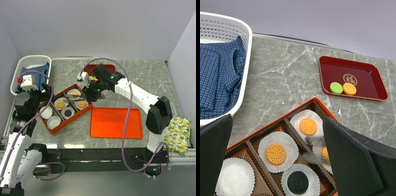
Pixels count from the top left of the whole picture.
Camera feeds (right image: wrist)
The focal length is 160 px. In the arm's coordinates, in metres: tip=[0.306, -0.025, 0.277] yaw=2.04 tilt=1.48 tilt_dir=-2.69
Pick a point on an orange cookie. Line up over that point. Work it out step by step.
Orange cookie: pixel (349, 89)
Going straight down, the gripper lands at: (257, 172)
Error right in the image ≈ 0.274 m
Error up in the image ≈ 0.265 m
Image right, in the arm's axes = (cos(yaw), sin(yaw)) = (cos(2.04), sin(2.04)) = (-0.452, 0.892)
Image up, in the arm's axes = (-sin(yaw), cos(yaw)) = (-0.892, -0.452)
Move = error right · image right + error up · image up = 0.274 · (-0.452, 0.892) + 0.265 · (-0.892, -0.452) = (-0.360, 0.125) m
Target = tip + move = (0.306, -0.025) + (-0.360, 0.125) = (-0.054, 0.100) m
Distance to move = √((-0.360)² + 0.125²) = 0.381 m
Lined up already (within 0.02 m)? 0.381 ≥ 0.02, so no
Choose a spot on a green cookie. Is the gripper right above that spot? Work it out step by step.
Green cookie: pixel (337, 87)
Going straight down, the gripper lands at: (257, 172)
Error right in the image ≈ 0.231 m
Error up in the image ≈ 0.266 m
Image right, in the arm's axes = (cos(yaw), sin(yaw)) = (cos(2.04), sin(2.04)) = (-0.452, 0.892)
Image up, in the arm's axes = (-sin(yaw), cos(yaw)) = (-0.892, -0.452)
Move = error right · image right + error up · image up = 0.231 · (-0.452, 0.892) + 0.266 · (-0.892, -0.452) = (-0.342, 0.086) m
Target = tip + move = (0.306, -0.025) + (-0.342, 0.086) = (-0.036, 0.061) m
Distance to move = √((-0.342)² + 0.086²) = 0.353 m
Lined up (within 0.02 m)? 0.353 ≥ 0.02, so no
